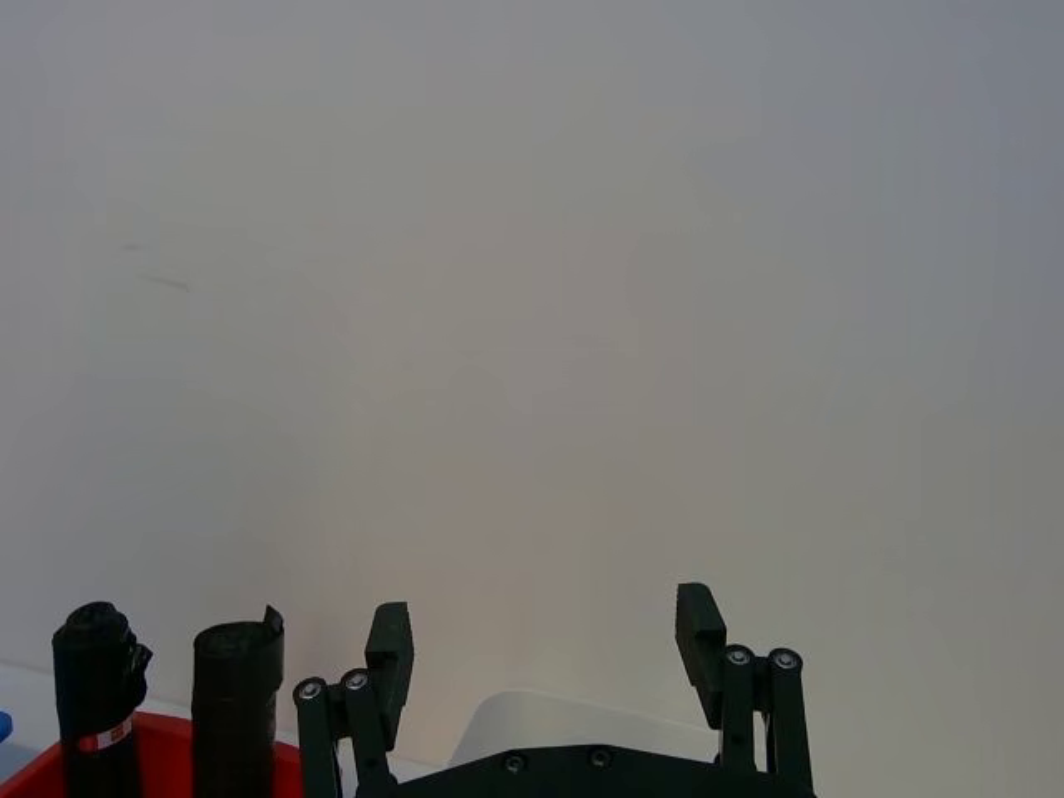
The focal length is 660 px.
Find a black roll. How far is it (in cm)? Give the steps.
Pixel: (238, 677)
Edge pixels: (193, 700), (275, 704)
Span in pixels = √((275 − 193)² + (704 − 700)²) = 82 px
Actual span ≈ 4.4 cm
Depth = focal length × actual span ÷ span in pixels = 660 × 4.4 ÷ 82 = 35.4 cm
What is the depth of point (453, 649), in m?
0.488
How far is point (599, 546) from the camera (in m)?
0.448
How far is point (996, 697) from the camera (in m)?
0.411
